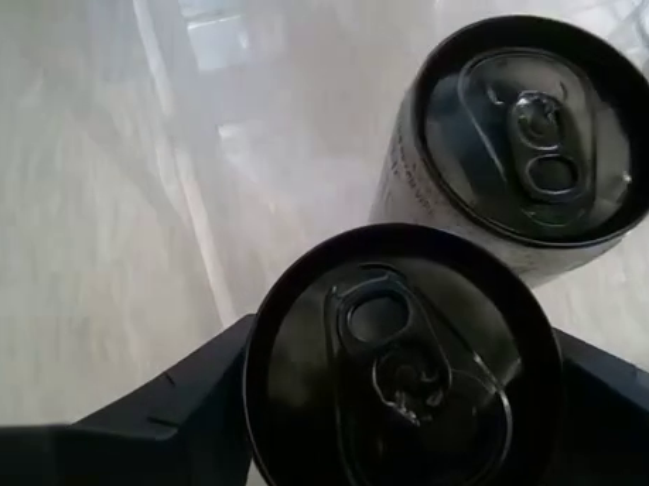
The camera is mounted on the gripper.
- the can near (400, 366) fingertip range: 3.1 centimetres.
